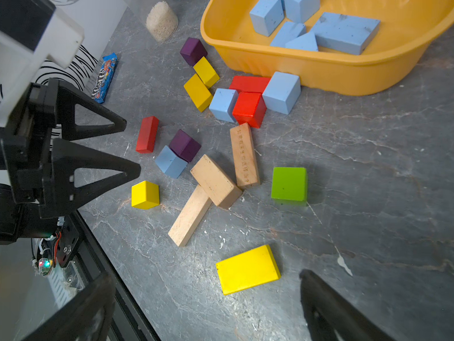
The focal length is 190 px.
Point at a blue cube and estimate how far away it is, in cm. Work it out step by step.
Position in the image: (283, 89)
Edges: (268, 84), (296, 99)
Span in the image = √((296 - 268)² + (99 - 84)²) = 32 px
Real span ≈ 3.7 cm
Distance = focal length × real span / span in the image = 190 × 3.7 / 32 = 22.0 cm
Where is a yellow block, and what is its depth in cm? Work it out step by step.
Position in the image: (249, 269)
Edges: (219, 278), (275, 261)
Span in the image = √((275 - 219)² + (278 - 261)²) = 59 px
Real span ≈ 6.1 cm
Distance = focal length × real span / span in the image = 190 × 6.1 / 59 = 19.6 cm
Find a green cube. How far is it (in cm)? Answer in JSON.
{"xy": [289, 187], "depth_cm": 18.1}
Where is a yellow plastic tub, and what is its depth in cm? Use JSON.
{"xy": [415, 20], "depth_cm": 18.9}
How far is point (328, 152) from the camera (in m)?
0.200
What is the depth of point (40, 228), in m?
0.374
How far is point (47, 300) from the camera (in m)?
0.365
